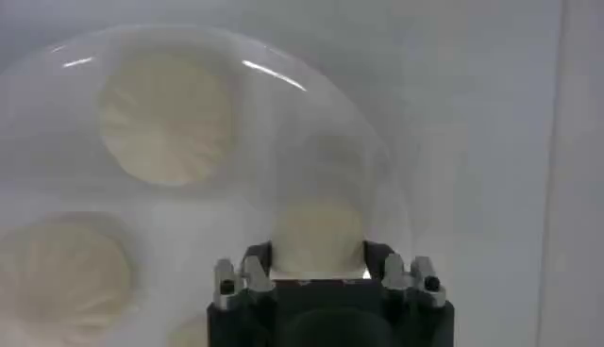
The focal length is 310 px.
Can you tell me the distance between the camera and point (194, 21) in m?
0.217

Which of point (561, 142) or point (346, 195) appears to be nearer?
point (346, 195)

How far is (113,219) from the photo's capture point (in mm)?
203

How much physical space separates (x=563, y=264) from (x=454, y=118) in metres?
0.185

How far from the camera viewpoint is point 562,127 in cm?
29.0

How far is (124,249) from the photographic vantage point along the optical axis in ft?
0.677

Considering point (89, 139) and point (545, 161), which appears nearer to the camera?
point (89, 139)

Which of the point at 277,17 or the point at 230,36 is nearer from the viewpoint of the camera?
the point at 230,36

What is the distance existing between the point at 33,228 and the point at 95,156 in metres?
0.058

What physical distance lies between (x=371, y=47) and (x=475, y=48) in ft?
0.325

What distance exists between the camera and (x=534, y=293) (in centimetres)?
29.8

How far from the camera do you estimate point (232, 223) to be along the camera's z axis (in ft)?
0.731

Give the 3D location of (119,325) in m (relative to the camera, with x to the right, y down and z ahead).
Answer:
(-0.125, 0.098, 0.207)

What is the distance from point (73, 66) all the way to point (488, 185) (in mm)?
326

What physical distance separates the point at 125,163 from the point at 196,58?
8.2cm

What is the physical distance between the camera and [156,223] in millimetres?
210

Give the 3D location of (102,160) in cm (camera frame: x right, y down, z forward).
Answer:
(-13.0, -1.2, 19.8)

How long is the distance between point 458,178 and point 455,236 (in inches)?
2.01

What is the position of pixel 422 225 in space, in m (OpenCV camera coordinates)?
(0.099, 0.039, 0.265)

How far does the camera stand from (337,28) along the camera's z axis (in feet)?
0.792

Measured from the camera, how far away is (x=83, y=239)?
199mm
